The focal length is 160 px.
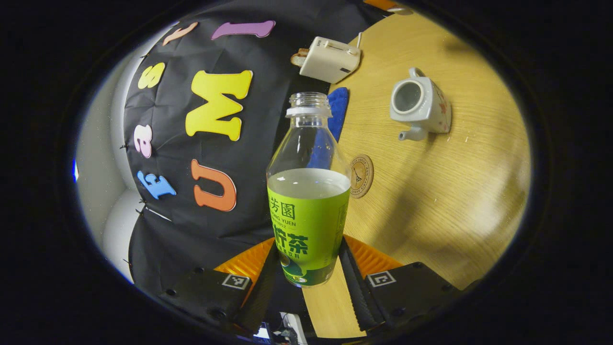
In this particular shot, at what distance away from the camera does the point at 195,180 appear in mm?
643

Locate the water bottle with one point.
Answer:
(307,191)

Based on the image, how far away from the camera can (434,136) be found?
141 mm

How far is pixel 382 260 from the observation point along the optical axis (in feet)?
0.275

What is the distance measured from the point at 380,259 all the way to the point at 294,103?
138 millimetres

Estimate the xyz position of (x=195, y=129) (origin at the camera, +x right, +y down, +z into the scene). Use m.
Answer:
(-0.500, -0.237, 0.521)

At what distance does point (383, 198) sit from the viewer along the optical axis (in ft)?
0.742

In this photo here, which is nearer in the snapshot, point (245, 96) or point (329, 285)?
point (329, 285)

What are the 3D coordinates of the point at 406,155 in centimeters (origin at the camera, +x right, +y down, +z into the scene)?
(14.7, -3.5, 19.1)

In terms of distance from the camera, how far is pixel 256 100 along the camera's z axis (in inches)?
19.91

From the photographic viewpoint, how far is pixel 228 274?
0.211 ft

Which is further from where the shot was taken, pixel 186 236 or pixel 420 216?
pixel 186 236

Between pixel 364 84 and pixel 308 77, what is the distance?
28.8cm

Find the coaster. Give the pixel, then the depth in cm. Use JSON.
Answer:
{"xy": [361, 176], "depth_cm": 28.8}

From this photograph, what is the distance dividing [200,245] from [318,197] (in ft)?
3.357

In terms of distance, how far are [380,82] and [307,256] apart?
0.377 m

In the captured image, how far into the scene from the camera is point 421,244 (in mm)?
133

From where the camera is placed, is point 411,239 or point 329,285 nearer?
point 411,239

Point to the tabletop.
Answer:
(455,201)

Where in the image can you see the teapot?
(420, 106)

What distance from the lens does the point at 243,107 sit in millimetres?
510
